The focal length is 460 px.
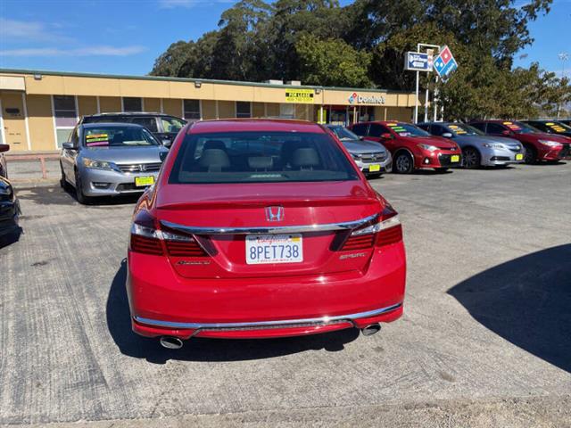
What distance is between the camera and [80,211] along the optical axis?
829 cm

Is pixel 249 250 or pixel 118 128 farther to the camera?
pixel 118 128

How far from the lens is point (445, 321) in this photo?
378 cm

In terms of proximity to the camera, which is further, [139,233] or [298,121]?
[298,121]

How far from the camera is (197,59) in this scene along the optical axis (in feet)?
207

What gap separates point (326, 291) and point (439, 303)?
181cm

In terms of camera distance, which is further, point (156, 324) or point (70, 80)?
point (70, 80)

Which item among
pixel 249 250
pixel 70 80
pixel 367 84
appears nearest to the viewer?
pixel 249 250

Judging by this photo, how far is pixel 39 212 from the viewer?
27.0ft

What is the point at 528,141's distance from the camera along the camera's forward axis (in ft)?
52.7

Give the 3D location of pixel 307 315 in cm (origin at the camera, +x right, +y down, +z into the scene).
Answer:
(13, 61, 277)

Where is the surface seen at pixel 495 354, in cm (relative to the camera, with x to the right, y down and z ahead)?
(148, 99, 326)

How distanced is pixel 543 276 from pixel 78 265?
4990 mm

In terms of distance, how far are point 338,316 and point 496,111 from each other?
28441mm

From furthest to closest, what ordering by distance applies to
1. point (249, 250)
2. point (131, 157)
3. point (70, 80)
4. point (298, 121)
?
point (70, 80) → point (131, 157) → point (298, 121) → point (249, 250)

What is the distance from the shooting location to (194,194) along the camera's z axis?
2900 millimetres

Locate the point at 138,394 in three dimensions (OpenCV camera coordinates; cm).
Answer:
(-89, 109, 279)

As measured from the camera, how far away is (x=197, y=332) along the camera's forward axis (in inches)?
108

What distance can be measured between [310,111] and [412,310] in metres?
31.2

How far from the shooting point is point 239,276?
107 inches

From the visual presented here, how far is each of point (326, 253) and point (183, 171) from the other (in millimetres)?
1260

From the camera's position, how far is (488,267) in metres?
5.08

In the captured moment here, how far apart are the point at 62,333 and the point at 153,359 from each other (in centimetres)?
87
